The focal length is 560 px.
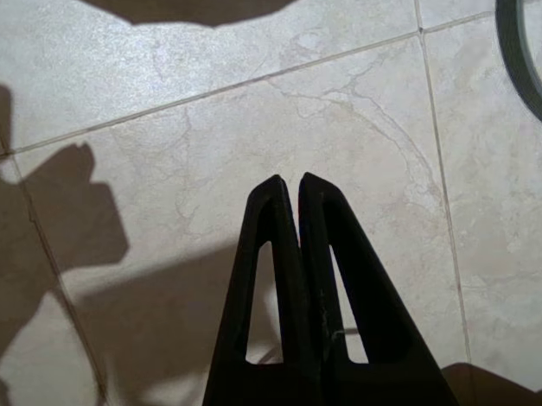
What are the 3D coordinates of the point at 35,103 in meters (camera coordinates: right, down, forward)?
(-0.148, -0.062, 0.342)

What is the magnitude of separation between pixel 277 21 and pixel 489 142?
209 mm

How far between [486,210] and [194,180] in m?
0.255

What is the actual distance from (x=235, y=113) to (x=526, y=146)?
0.259 metres

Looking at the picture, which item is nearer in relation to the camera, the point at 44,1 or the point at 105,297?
the point at 44,1

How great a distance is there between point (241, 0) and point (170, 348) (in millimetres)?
251

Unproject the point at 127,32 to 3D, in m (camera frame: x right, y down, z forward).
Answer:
(-0.092, -0.108, 0.353)

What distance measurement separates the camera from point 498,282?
509mm

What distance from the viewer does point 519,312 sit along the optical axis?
0.526 meters

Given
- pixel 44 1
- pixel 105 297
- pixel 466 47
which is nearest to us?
pixel 44 1

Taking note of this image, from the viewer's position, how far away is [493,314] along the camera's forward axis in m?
0.515

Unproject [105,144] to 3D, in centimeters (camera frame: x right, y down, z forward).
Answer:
(-11.0, -3.8, 36.3)

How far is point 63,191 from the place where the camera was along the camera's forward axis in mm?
359

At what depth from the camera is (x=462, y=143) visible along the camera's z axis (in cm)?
46.3

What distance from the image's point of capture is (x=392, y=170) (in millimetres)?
445

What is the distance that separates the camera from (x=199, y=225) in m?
0.397

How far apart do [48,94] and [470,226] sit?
0.348 meters

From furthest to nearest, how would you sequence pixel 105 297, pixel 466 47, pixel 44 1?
pixel 466 47 → pixel 105 297 → pixel 44 1

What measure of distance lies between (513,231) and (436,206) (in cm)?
8.8

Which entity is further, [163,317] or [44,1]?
[163,317]

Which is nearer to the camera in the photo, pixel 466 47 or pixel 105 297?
pixel 105 297

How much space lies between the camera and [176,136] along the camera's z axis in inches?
14.89

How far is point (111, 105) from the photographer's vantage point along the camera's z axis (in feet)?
1.177
